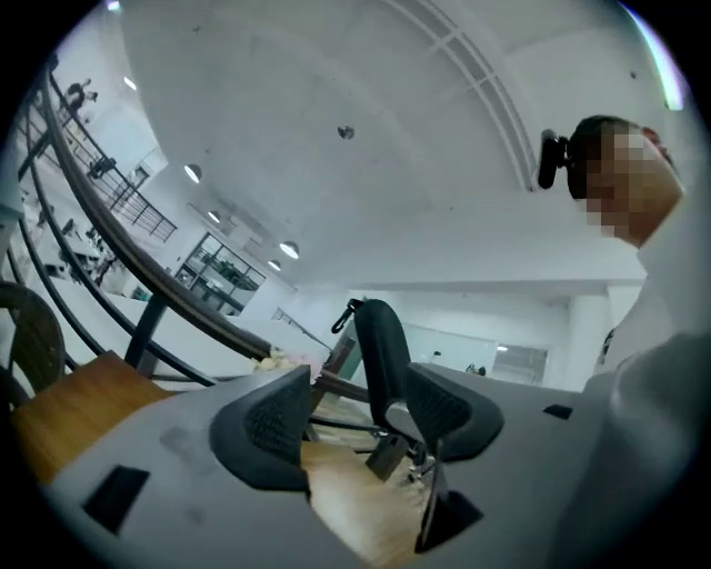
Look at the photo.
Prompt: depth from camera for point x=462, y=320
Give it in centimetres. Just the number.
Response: 311.9

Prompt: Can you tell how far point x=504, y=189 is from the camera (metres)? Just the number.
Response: 1.577

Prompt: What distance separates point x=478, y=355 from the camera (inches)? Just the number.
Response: 99.6

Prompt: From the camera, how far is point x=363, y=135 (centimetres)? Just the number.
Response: 195.6

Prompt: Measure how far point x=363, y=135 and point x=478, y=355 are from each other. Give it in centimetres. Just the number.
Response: 406.2

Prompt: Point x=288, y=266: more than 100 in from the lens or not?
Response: Yes

